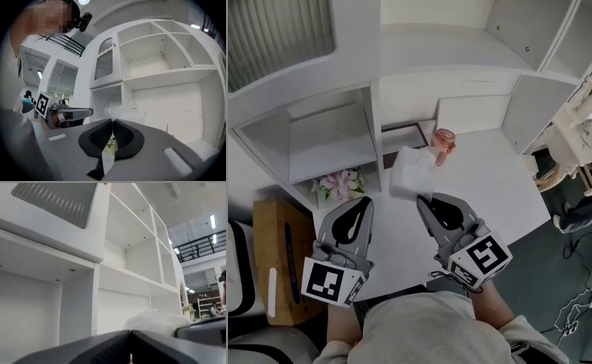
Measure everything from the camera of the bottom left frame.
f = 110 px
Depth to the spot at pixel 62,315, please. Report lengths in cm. 36.4
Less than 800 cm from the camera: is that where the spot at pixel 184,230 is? yep
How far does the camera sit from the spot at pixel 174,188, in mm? 3879
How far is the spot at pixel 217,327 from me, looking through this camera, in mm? 97
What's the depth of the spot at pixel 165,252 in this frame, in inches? 31.4
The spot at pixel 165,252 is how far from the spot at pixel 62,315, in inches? 31.1
